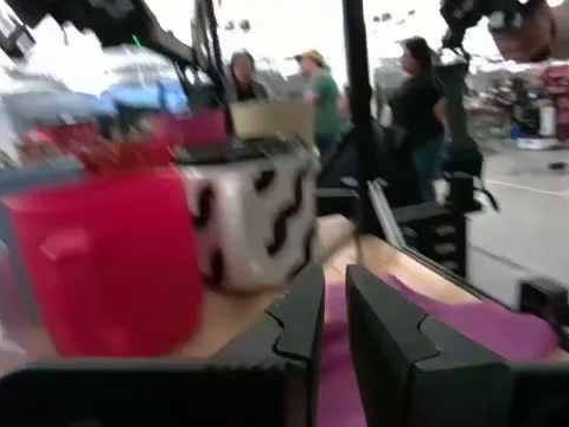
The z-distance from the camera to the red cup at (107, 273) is 0.17 meters.
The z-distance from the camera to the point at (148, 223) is 0.18 meters.
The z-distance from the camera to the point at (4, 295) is 0.25 meters.
